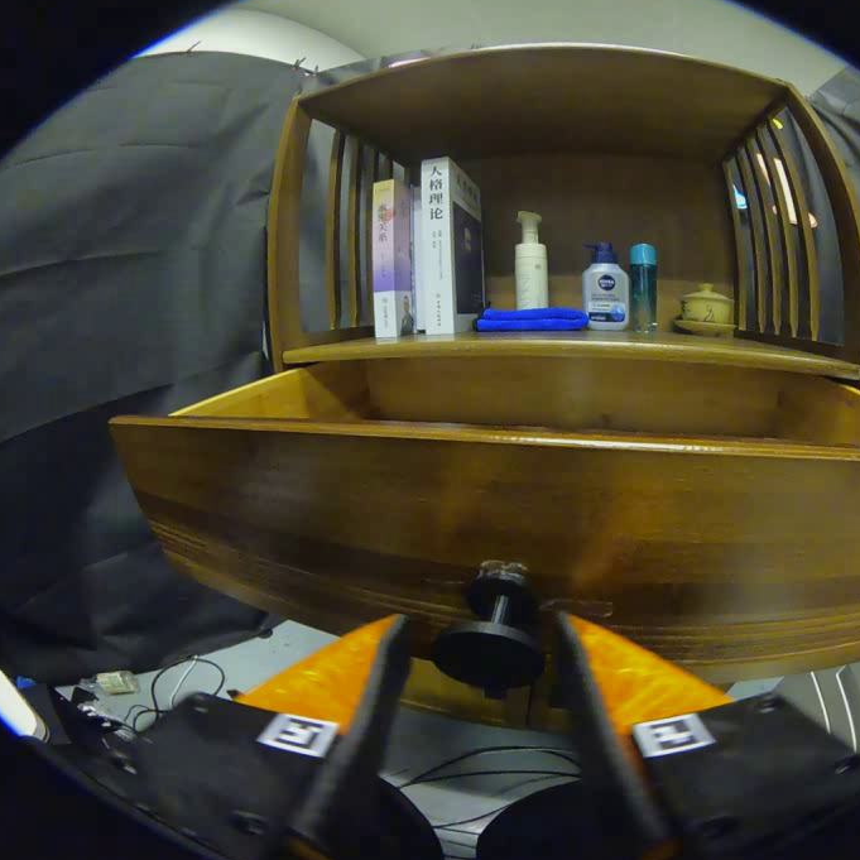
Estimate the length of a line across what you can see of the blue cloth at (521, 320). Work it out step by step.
Actual span: about 13.4 cm
Edges: (477, 320), (589, 320)
Apparent span = 589 - 477 = 112 px
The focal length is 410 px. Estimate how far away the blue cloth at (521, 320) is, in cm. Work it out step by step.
Distance from the camera = focal length * actual span / apparent span = 410 * 13.4 / 112 = 49.1 cm
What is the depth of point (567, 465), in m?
0.127
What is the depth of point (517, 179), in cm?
53.1
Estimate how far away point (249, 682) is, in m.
0.830
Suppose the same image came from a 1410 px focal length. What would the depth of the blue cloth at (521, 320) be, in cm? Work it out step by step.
Distance from the camera = focal length * actual span / apparent span = 1410 * 13.4 / 112 = 168.7 cm
